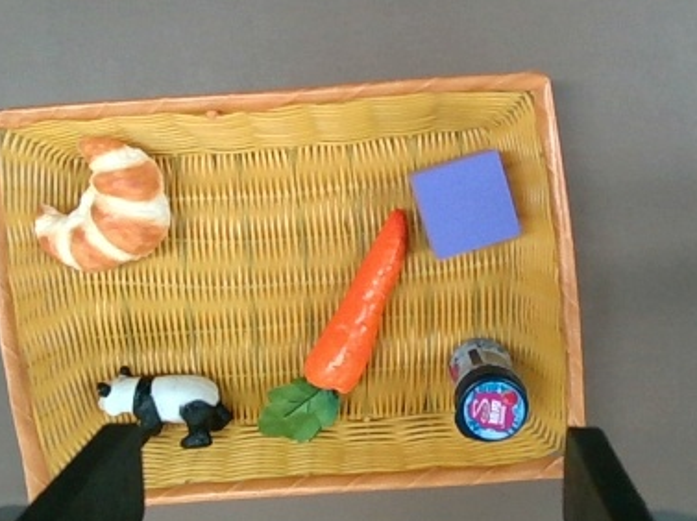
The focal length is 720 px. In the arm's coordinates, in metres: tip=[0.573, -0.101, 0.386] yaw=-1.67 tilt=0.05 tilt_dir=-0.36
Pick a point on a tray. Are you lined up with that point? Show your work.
Tray: at (0, 285)
Where the gripper would land: (378, 265)
Error right in the picture ≈ -0.260 m
Error up in the picture ≈ -0.006 m
Picture right, in the arm's axes = (cos(yaw), sin(yaw)) = (cos(-1.67), sin(-1.67)) = (-0.099, -0.995)
Picture up, in the arm's axes = (-sin(yaw), cos(yaw)) = (0.995, -0.099)
Move = error right × picture right + error up × picture up = -0.260 × (-0.099, -0.995) + (-0.006) × (0.995, -0.099) = (0.020, 0.259) m
Goal = tip + move = (0.573, -0.101) + (0.020, 0.259) = (0.593, 0.158) m
Length of the move = √(0.020² + 0.259²) = 0.260 m
Lined up (within 0.02 m)? 0.260 ≥ 0.02, so no
